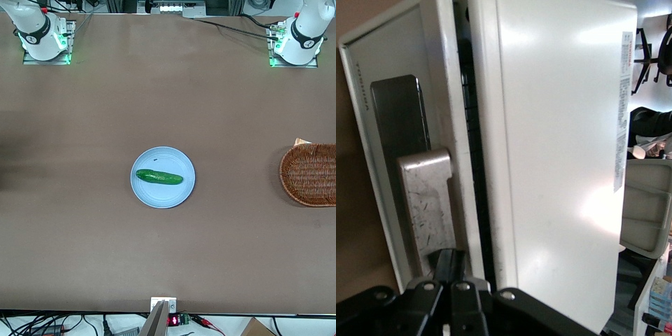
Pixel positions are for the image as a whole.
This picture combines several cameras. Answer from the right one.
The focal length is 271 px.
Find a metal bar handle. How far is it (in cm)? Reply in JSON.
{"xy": [427, 203], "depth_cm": 13.7}
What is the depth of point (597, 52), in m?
0.20
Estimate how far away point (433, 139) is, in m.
0.15
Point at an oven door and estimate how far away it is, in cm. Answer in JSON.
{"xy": [386, 140], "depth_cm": 21.3}
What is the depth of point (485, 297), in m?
0.10
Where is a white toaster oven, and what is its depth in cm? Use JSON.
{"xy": [555, 140], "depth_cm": 17.6}
